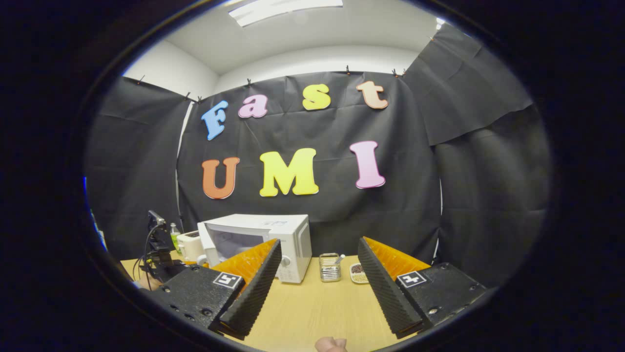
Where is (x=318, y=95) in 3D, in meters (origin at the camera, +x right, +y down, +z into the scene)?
(0.026, -0.606, 0.855)

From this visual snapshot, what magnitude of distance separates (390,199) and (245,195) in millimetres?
799

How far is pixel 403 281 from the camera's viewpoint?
0.061 meters

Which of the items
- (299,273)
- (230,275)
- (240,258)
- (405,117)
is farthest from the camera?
(405,117)

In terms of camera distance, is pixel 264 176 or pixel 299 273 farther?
pixel 264 176

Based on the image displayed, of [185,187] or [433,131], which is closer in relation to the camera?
[433,131]

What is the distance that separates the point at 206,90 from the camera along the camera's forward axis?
1203 mm

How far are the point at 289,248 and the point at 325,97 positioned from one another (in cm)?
92.9

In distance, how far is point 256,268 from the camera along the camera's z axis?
0.299 ft

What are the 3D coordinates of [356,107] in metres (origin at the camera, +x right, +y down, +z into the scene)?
(0.250, -0.482, 0.811)

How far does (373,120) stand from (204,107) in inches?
48.54

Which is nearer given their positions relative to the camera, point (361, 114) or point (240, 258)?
point (240, 258)

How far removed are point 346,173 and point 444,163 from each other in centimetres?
55.1

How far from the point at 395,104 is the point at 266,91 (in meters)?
0.866

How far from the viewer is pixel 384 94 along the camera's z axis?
798 millimetres

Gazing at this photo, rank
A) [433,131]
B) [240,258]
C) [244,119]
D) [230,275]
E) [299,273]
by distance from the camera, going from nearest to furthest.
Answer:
[230,275], [240,258], [299,273], [433,131], [244,119]

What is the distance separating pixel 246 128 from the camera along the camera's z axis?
88.6 cm

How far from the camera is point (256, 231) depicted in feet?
1.564

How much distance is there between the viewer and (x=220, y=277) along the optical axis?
0.063 meters

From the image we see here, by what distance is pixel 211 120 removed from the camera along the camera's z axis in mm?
883

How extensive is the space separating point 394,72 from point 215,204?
5.506ft

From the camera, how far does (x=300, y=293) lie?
38.0 centimetres

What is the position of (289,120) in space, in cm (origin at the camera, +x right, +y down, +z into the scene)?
(-14.4, -40.0, 86.3)
